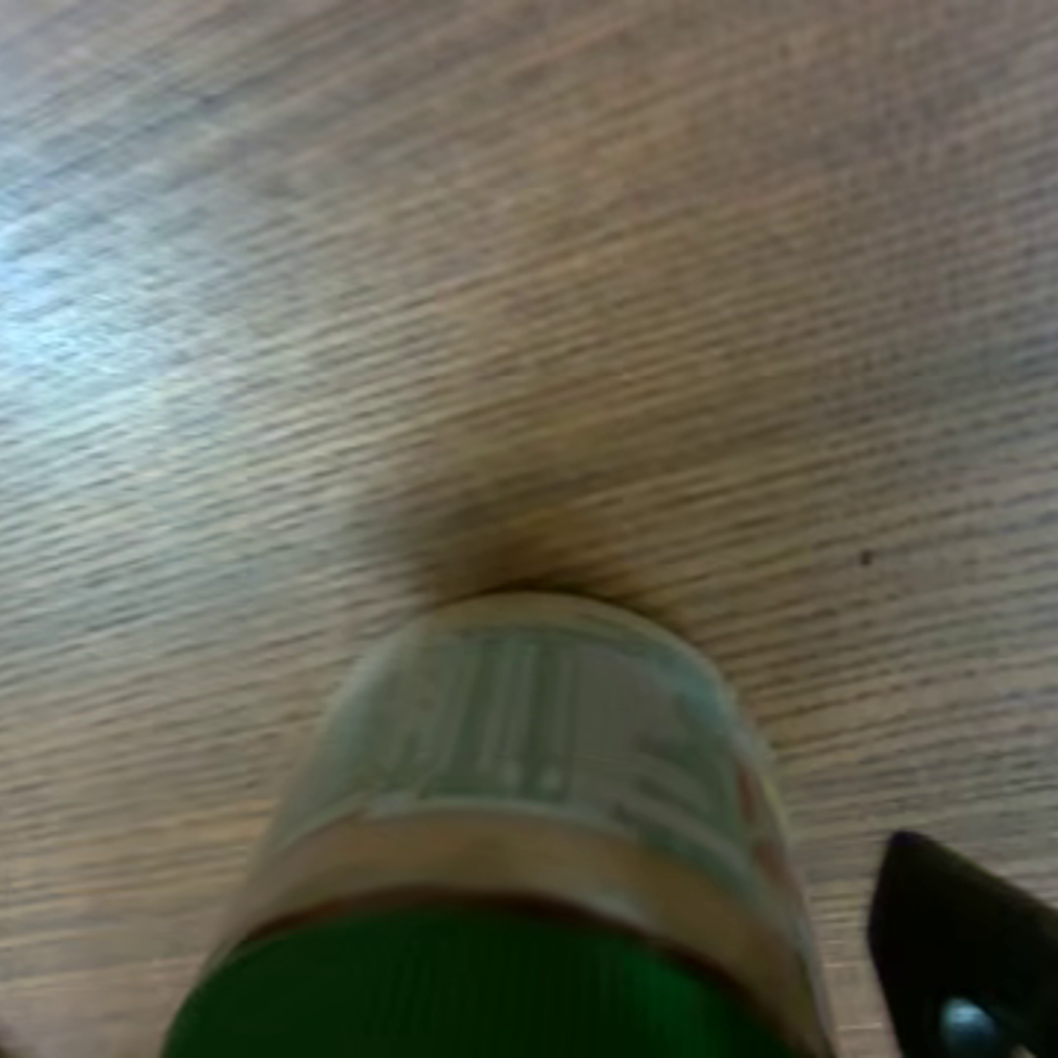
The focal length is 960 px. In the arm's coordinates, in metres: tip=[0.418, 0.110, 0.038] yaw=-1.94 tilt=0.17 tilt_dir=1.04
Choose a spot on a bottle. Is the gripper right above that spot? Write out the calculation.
Bottle: at (524, 894)
Going straight down, the gripper lands at: (483, 635)
Error right in the image ≈ 0.010 m
Error up in the image ≈ 0.010 m (as if seen from straight overhead; perspective puts the point's pixel below the landing spot)
Image right, in the arm's axes = (cos(yaw), sin(yaw)) = (cos(-1.94), sin(-1.94)) = (-0.361, -0.933)
Image up, in the arm's axes = (-sin(yaw), cos(yaw)) = (0.933, -0.361)
Move = error right × image right + error up × image up = 0.010 × (-0.361, -0.933) + 0.010 × (0.933, -0.361) = (0.006, -0.013) m
New position = tip + move = (0.418, 0.110) + (0.006, -0.013) = (0.424, 0.097) m
Length of the move = √(0.006² + (-0.013)²) = 0.014 m
Lined up (within 0.02 m)? 0.014 < 0.02, so yes
